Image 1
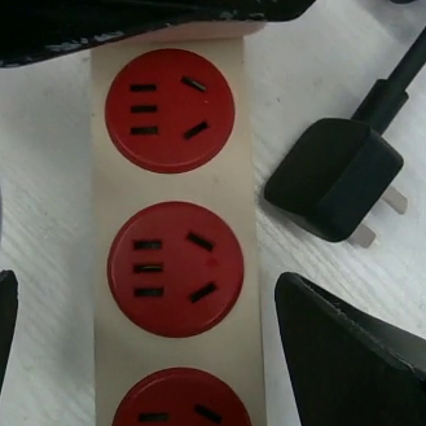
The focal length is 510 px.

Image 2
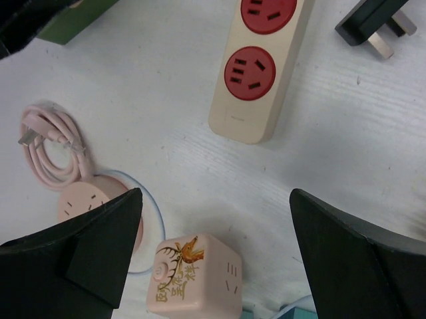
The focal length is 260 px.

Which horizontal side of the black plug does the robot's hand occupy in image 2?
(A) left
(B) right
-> A
